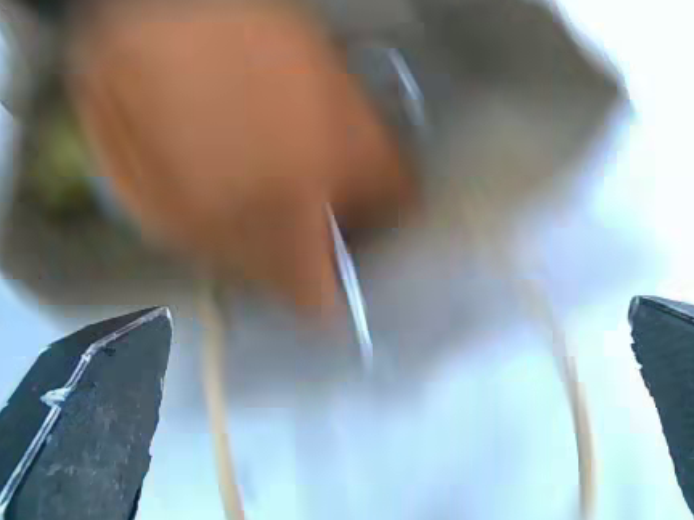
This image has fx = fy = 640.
How far back from the lens is the spot at pixel (127,491)? A rough figure will do. Answer in a sentence.
Answer: Measured from the camera, the spot at pixel (127,491) is 8 centimetres away.
How far back from the lens is the spot at pixel (50,422)? A rough figure will do. Answer in a sentence.
Answer: Measured from the camera, the spot at pixel (50,422) is 6 centimetres away.
How far back from the lens is the spot at pixel (492,413)? A rough figure will do. Answer in a sentence.
Answer: Measured from the camera, the spot at pixel (492,413) is 17 centimetres away.
How far back from the lens is the spot at pixel (102,397)? A rough figure will do. Answer in a sentence.
Answer: Measured from the camera, the spot at pixel (102,397) is 8 centimetres away.
How far back from the lens is the spot at pixel (680,312)? A rough figure will do. Answer in a sentence.
Answer: Measured from the camera, the spot at pixel (680,312) is 9 centimetres away.
How far back from the lens is the spot at pixel (93,445)? A rough figure will do. Answer in a sentence.
Answer: Measured from the camera, the spot at pixel (93,445) is 7 centimetres away.
